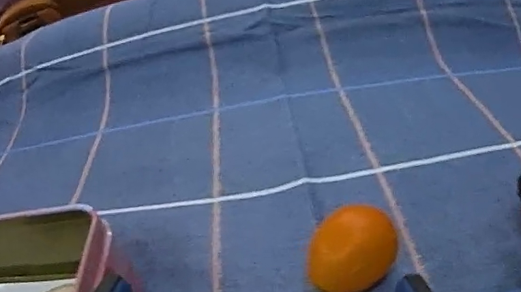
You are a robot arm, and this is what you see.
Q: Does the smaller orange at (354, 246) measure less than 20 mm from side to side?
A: no
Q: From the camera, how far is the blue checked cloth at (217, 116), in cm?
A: The blue checked cloth at (217, 116) lies at roughly 28.4 cm from the camera.
